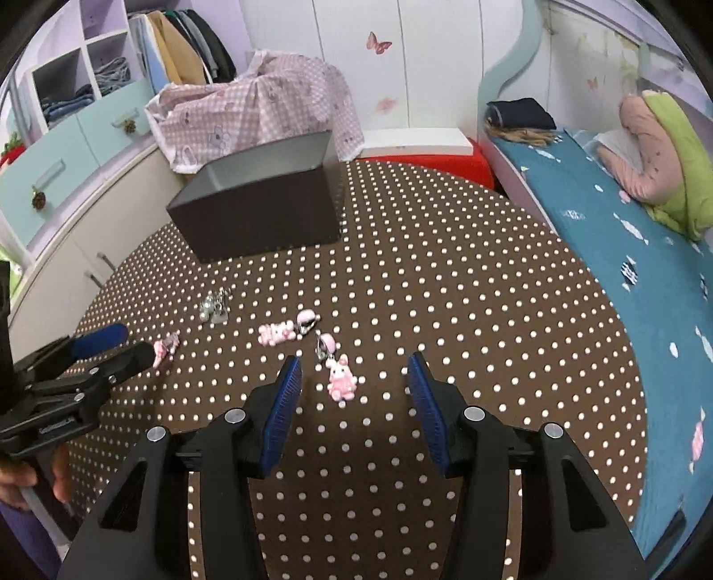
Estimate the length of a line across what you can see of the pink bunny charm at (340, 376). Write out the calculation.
Physical span ~ 2.3 cm
Endpoints: (339, 356), (343, 399)
Span in pixels = sqrt((343 - 339)**2 + (399 - 356)**2) = 43 px
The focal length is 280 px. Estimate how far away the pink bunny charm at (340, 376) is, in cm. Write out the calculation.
Distance from the camera = focal length * physical span / span in pixels = 280 * 2.3 / 43 = 15.0 cm
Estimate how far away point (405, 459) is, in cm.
11.5
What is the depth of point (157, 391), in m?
0.158
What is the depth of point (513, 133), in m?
0.922
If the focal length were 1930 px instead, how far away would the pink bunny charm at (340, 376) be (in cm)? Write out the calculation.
Distance from the camera = focal length * physical span / span in pixels = 1930 * 2.3 / 43 = 103.2 cm
